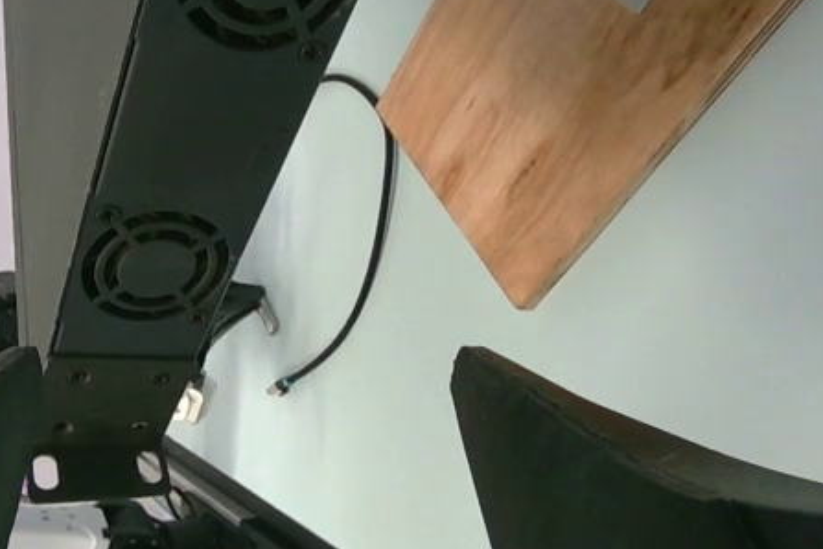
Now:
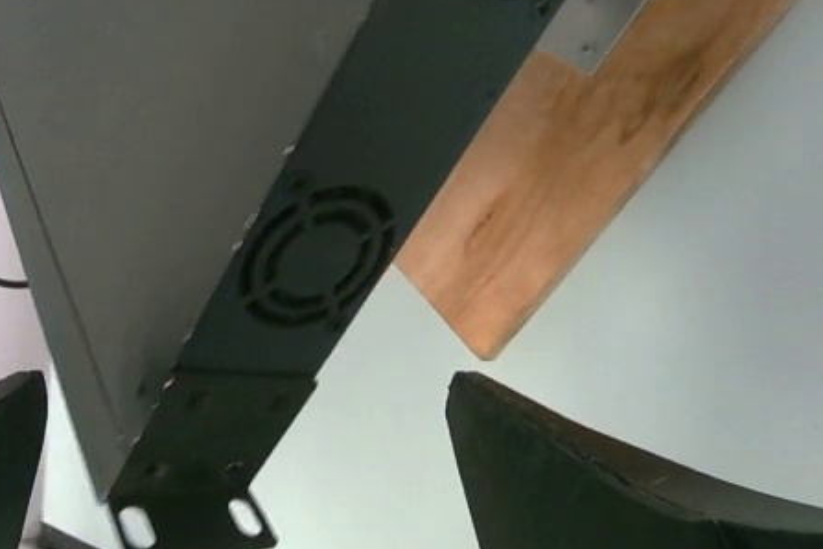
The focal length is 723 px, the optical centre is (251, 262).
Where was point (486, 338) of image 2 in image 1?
[523, 288]
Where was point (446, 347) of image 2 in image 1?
[488, 294]
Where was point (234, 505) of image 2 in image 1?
[143, 456]
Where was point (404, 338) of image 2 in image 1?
[453, 282]
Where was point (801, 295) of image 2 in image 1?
out of view
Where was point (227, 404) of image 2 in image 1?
[110, 379]
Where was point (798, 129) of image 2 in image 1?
out of view
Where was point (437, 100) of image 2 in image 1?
[224, 139]
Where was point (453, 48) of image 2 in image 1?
[224, 97]
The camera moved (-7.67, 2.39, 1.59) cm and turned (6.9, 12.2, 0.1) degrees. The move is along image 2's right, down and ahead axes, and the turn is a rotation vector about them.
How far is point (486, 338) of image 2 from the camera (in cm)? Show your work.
In image 1: (523, 288)
Lens distortion: small
Without the rotation = (523, 288) rotated by (-6.9, -12.2, -0.1) degrees = (360, 372)
Parallax in x = 360 - 486 = -126 px
Pixels from centre = 360 - 251 = 109 px
Depth = (focal length × move right - pixels from centre × move ahead) / parallax = (723 × (-7.67) - 109 × 1.59) / (-126) = (-5545.41 - 173.31) / (-126) = -5718.72 / (-126) = 45.4 cm
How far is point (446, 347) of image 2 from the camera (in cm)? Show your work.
In image 1: (488, 294)
Lens distortion: small
Without the rotation = (488, 294) rotated by (-6.9, -12.2, -0.1) degrees = (328, 379)
Parallax in x = 328 - 446 = -118 px
Pixels from centre = 328 - 251 = 77 px
Depth = (focal length × move right - pixels from centre × move ahead) / parallax = (723 × (-7.67) - 77 × 1.59) / (-118) = (-5545.41 - 122.43) / (-118) = -5667.84 / (-118) = 48.0 cm
